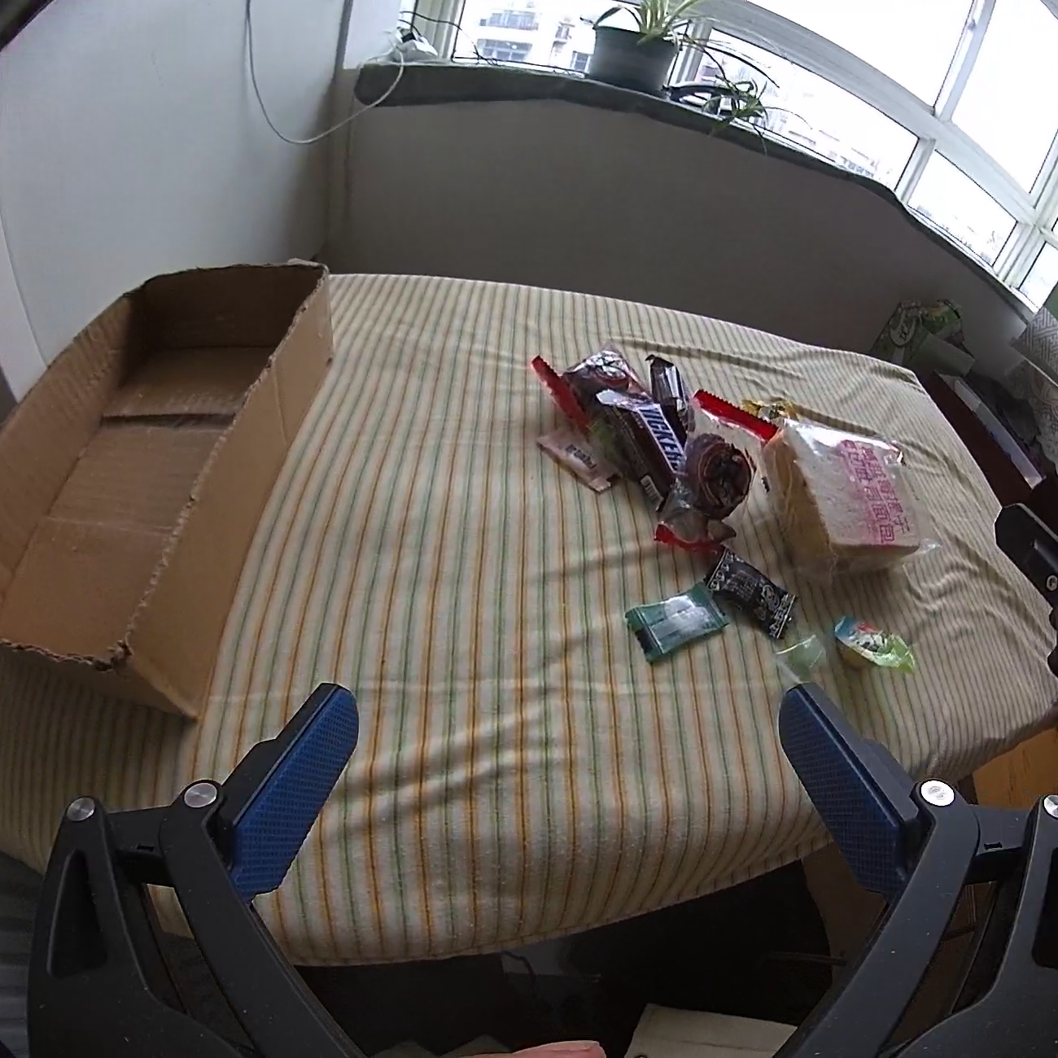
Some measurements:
Does the right half of the photo contain more or less of the cardboard box at (151, 490) than the left half? -> less
If this photo were printed mirror-reversed across a two-page spread, which page would the cardboard box at (151, 490) be on, right or left? -> right
